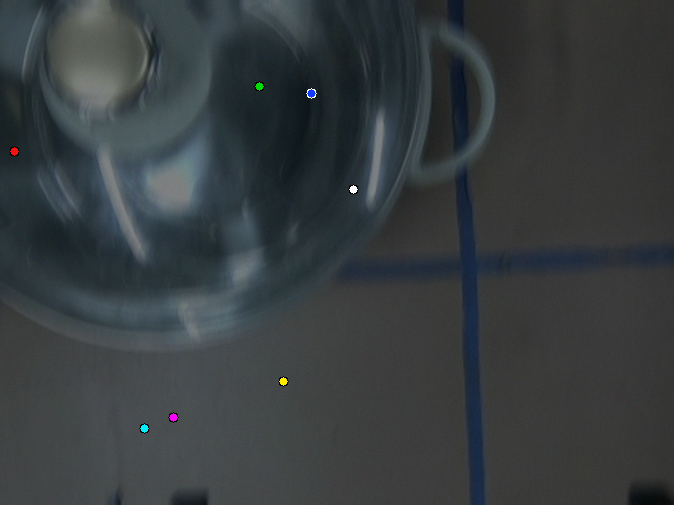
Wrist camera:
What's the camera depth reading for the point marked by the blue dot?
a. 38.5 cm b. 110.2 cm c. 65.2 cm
a
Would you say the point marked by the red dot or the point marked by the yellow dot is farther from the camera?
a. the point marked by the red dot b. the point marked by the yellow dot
b
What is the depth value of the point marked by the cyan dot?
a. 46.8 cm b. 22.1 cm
a
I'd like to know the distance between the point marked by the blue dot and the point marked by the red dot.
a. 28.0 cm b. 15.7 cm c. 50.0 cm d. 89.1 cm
b
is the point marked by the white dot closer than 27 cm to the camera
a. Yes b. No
b
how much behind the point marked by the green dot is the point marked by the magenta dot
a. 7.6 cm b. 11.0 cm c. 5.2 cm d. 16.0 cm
a
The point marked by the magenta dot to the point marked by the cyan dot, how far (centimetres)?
2.2 cm
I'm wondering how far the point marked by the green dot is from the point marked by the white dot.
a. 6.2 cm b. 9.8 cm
b
